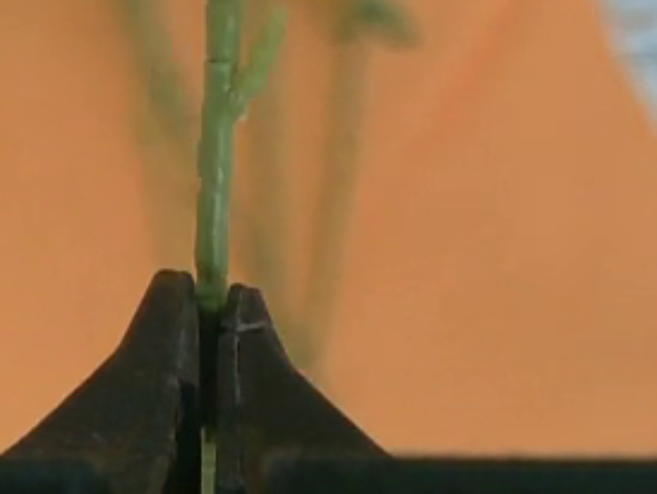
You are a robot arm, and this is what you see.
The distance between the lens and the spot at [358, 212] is 43.7 cm.
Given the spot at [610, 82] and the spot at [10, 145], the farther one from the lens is the spot at [610, 82].
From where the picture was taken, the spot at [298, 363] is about 41.2 cm away.
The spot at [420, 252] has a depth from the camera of 46.3 cm.
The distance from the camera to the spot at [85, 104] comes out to 34.8 cm.
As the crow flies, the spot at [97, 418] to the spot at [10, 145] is 26.2 cm.
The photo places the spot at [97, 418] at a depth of 9.0 cm.
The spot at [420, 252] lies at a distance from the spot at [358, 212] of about 4.4 cm.
